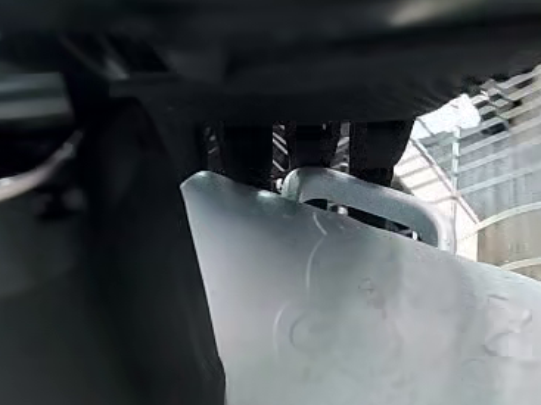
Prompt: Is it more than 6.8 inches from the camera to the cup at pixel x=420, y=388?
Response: No.

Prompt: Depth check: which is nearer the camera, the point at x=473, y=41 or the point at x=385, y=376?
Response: point at x=473, y=41

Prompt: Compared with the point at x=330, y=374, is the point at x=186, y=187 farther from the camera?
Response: Yes.

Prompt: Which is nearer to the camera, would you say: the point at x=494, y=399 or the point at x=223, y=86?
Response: point at x=223, y=86

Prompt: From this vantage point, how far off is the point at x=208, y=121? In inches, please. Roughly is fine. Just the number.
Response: 3

